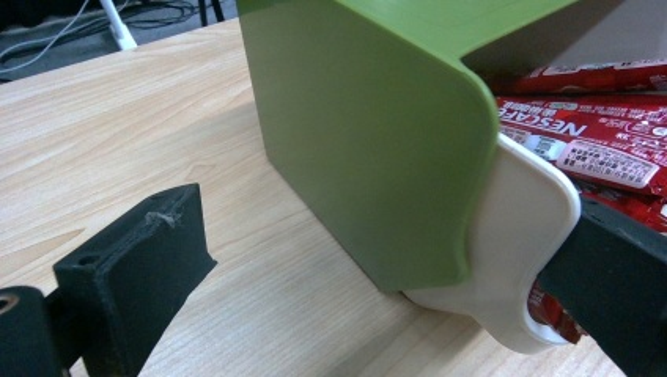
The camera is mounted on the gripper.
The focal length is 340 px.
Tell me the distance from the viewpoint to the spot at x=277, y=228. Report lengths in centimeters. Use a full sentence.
The spot at x=277, y=228 sits 20.0 centimeters from the camera.
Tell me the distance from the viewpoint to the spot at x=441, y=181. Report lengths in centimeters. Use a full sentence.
The spot at x=441, y=181 sits 9.6 centimeters from the camera.
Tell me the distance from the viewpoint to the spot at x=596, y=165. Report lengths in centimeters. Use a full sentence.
The spot at x=596, y=165 sits 11.5 centimeters from the camera.
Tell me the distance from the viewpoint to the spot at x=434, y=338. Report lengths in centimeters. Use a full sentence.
The spot at x=434, y=338 sits 16.2 centimeters from the camera.
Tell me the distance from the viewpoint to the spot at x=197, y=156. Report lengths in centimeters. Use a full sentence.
The spot at x=197, y=156 sits 23.7 centimeters from the camera.
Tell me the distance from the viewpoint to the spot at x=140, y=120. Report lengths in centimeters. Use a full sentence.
The spot at x=140, y=120 sits 26.0 centimeters from the camera.
